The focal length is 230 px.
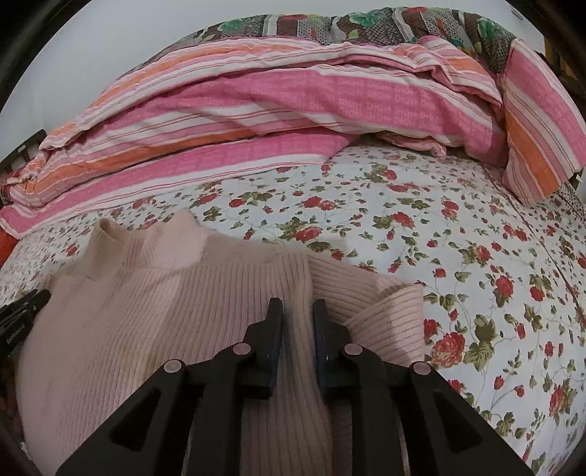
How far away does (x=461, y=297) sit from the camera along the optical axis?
11.4 cm

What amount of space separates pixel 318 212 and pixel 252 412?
0.165 meters

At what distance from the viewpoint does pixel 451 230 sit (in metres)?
0.167

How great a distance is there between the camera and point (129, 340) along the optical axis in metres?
0.103

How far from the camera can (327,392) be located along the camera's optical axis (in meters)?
0.065

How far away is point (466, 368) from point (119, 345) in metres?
0.199

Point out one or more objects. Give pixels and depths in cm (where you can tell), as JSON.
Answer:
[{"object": "sweater", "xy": [164, 311], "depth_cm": 12.0}, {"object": "patterned quilt", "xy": [366, 26]}]

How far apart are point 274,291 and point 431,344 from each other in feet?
0.300

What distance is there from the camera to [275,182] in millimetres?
252

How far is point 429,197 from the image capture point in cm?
20.7

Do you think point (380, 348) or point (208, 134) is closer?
point (380, 348)

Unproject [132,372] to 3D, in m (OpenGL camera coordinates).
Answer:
(-0.093, -0.069, -0.087)

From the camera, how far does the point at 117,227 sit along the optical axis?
0.186m

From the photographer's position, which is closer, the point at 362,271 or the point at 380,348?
the point at 380,348

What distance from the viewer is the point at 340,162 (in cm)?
28.6

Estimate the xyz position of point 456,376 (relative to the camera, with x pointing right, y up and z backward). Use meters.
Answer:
(0.080, -0.064, -0.079)

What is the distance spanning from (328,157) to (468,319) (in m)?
0.258

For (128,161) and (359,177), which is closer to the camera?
(359,177)
